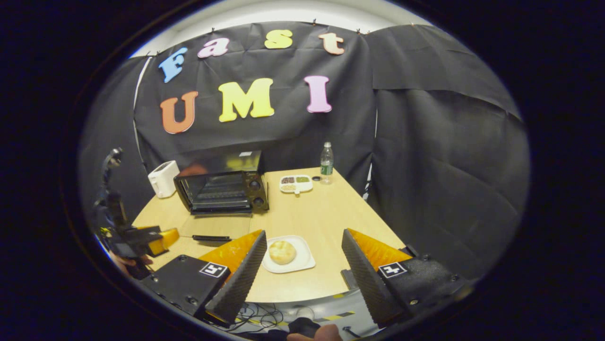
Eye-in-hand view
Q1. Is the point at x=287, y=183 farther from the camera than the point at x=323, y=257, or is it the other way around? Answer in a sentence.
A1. I'd go with the point at x=287, y=183.

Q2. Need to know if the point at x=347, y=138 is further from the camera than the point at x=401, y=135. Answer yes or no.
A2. yes

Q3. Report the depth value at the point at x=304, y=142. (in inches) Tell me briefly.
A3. Close to 39.3 inches.

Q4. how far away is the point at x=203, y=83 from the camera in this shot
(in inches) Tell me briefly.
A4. 25.9 inches.

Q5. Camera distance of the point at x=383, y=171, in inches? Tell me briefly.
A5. 39.4 inches from the camera.

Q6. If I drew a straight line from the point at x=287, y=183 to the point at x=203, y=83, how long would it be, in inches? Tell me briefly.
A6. 37.6 inches or so.

